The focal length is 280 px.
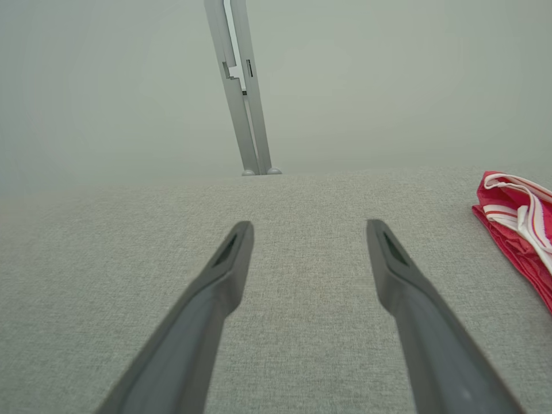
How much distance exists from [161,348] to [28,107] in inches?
38.09

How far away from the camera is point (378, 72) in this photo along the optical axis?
593 mm

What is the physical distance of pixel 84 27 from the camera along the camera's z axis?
633 mm

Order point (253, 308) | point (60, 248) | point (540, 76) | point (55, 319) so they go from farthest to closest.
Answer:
point (540, 76) > point (60, 248) > point (55, 319) > point (253, 308)

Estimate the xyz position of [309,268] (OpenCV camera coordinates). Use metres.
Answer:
(0.030, 0.055, 0.251)

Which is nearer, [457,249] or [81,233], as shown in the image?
[457,249]

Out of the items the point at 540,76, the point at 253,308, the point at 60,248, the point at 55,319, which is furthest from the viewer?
the point at 540,76

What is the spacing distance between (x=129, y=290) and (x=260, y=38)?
55.3cm

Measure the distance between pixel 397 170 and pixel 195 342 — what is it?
38.9 cm

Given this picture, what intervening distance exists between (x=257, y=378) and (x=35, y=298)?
0.231 metres

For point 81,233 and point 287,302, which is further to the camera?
point 81,233

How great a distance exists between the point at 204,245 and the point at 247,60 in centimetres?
48.5

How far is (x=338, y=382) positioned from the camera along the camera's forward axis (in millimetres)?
172

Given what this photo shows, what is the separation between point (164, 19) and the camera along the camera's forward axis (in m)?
0.603

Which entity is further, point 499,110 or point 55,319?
point 499,110

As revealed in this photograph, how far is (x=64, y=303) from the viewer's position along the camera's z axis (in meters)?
0.262

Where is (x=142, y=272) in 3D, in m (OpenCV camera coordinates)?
(-0.126, 0.062, 0.280)

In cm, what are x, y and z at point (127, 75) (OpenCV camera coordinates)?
(-34.2, -30.6, 67.6)

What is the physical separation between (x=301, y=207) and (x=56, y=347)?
0.252 meters

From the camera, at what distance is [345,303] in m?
0.216

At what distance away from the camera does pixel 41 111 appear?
75.8 centimetres

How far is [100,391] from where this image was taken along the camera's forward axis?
0.194 m

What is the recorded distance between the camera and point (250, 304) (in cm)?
22.9
